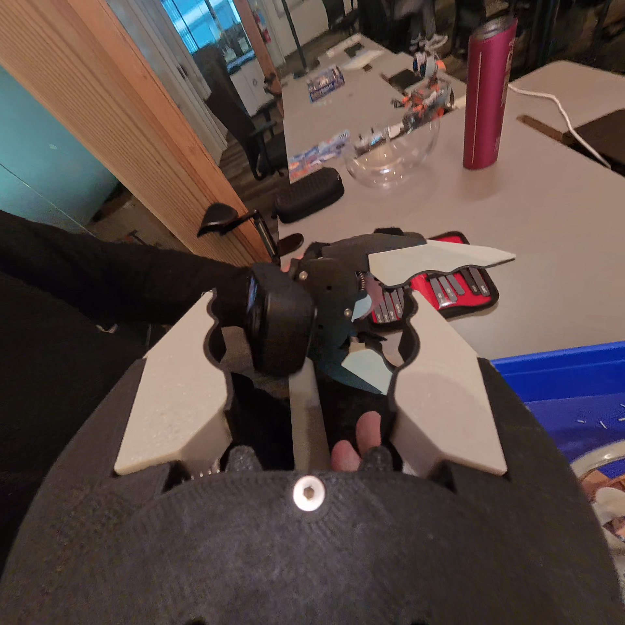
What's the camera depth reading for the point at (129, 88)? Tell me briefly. 51.3 cm or so.
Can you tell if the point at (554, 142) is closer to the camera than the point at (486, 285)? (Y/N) N
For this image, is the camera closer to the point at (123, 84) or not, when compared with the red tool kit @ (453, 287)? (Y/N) N
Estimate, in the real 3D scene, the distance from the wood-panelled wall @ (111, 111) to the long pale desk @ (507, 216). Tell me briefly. Estimated: 77.8 cm.
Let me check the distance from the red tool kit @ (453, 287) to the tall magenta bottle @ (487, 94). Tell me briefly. 32.9 cm
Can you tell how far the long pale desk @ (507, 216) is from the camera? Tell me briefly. Roughly 44.0 cm from the viewpoint.
